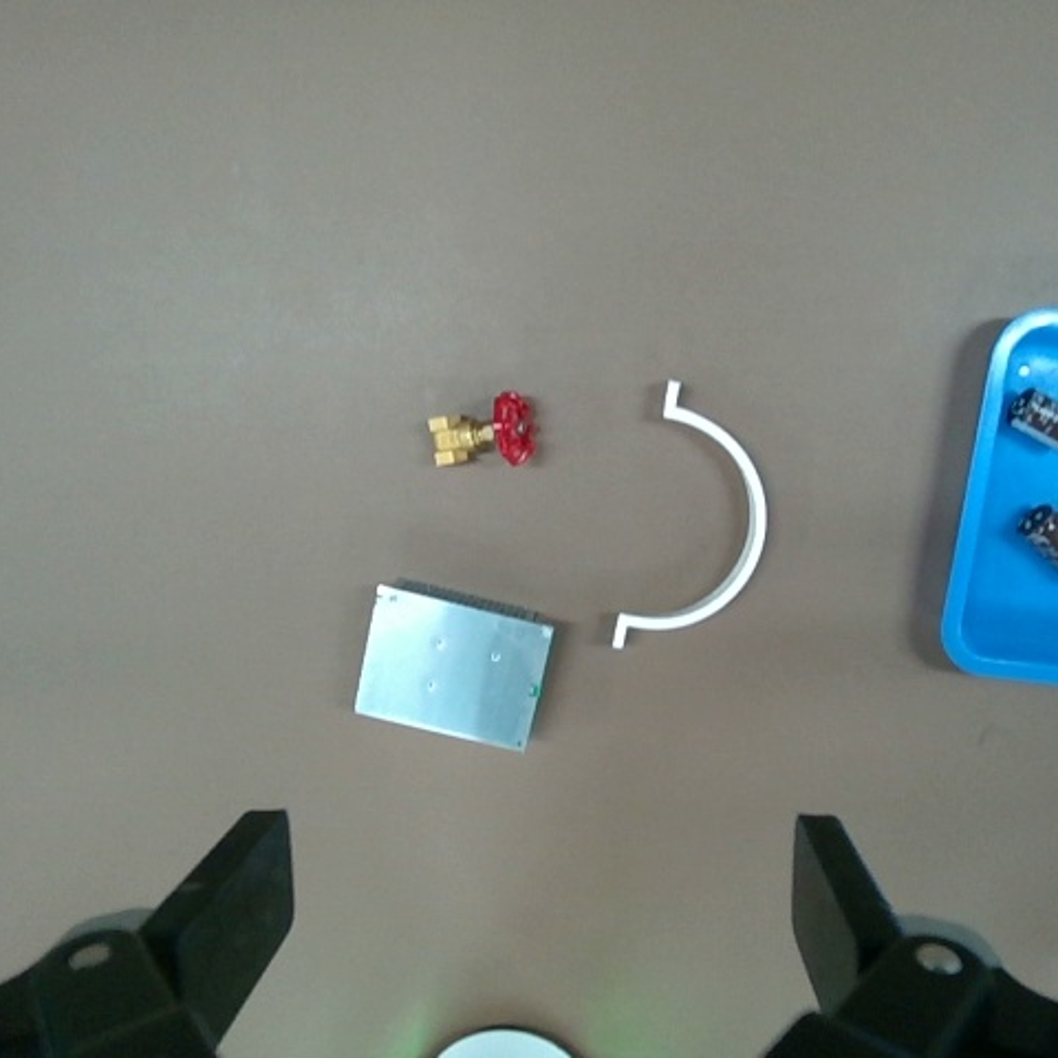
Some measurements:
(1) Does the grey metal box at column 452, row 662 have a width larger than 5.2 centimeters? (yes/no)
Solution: Yes.
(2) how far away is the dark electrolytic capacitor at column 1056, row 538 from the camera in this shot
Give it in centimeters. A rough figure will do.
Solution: 61 centimeters or so.
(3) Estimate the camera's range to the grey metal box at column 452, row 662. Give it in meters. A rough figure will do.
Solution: 0.62 meters, roughly.
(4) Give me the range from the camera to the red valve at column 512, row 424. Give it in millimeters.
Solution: Roughly 588 millimeters from the viewpoint.
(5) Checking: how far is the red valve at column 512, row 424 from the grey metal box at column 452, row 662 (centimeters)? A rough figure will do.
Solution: 18 centimeters
